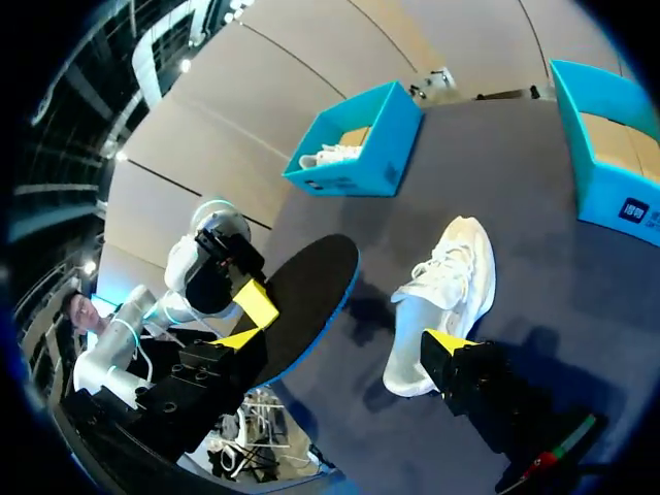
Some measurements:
Prompt: Could you figure out which of point (216, 101) and point (350, 173) is farther away?
Response: point (216, 101)

Prompt: depth check: point (376, 104) beyond point (308, 405)? (yes/no)
Response: yes

Prompt: Out of point (261, 296) and point (197, 113), which is closer in?
Response: Point (261, 296), I think.

Prompt: what is distance between point (308, 405) and point (350, 173)
Answer in cm.
Response: About 57.3 centimeters, straight-line.

Prompt: Measure point (452, 278) to point (216, 101), straight line. Answer in cm.
Response: Close to 195.0 centimeters.

